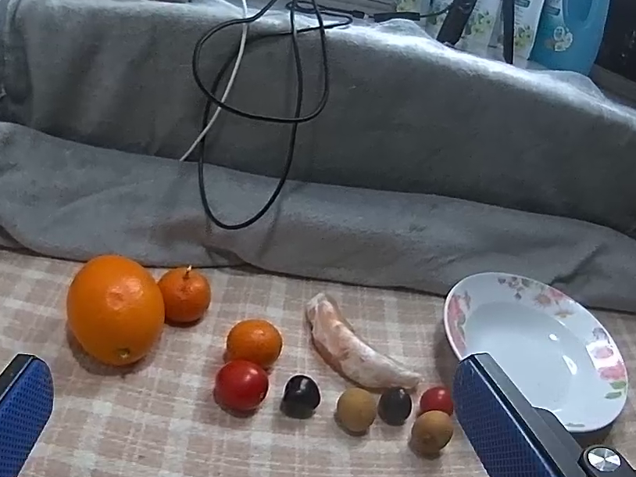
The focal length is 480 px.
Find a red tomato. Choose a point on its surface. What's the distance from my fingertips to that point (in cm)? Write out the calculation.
Where the fingertips would meet: pixel (252, 344), depth ≈ 13.1 cm
Red tomato: pixel (241, 387), depth ≈ 27.7 cm
Forward = object depth − fingertip depth = 27.7 − 13.1 = 14.6 cm
Right of the fingertips ≈ -0.7 cm
Down from the fingertips ≈ 6.6 cm
Straight-line distance = √(forward² + right² + down²) = √(14.6² + (-0.7)² + 6.6²) = 16.0 cm
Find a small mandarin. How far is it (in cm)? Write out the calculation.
Pixel: (185, 295)
Opposite edges: (179, 267), (192, 325)
Apparent span = √((192 − 179)² + (325 − 267)²) = 59 px
Actual span ≈ 4.3 cm
Distance = focal length × actual span ÷ apparent span = 480 × 4.3 ÷ 59 = 35.0 cm
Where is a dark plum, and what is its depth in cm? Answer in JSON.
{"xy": [300, 396], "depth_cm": 28.1}
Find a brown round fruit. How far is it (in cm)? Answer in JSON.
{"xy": [355, 410], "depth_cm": 27.5}
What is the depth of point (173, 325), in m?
0.34
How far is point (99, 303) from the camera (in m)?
0.28
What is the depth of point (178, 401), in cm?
28.3
